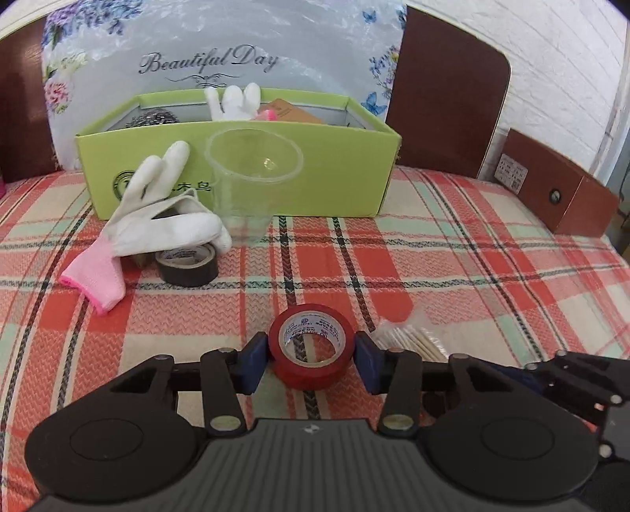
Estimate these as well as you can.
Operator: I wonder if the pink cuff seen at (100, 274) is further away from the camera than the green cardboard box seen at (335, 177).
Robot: nope
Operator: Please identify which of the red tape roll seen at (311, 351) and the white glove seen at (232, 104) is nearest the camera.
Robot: the red tape roll
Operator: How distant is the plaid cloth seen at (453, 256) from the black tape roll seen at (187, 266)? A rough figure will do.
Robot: 238 mm
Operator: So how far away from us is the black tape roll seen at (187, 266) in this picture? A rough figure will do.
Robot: 182 mm
